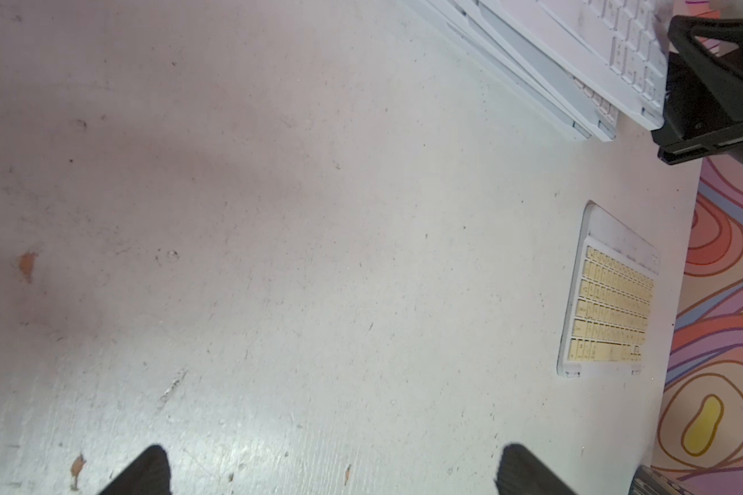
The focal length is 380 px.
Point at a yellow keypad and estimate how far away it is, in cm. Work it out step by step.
Position in the image: (612, 308)
Edges: (599, 363), (623, 225)
Size in pixels = sqrt((623 - 599)^2 + (363 - 225)^2) = 140 px
Physical size: about 13.7 cm
Depth = focal length * physical size / size in pixels = 380 * 13.7 / 140 = 37.2 cm
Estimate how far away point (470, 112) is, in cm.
22.6
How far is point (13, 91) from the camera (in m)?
0.10
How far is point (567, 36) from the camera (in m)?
0.22
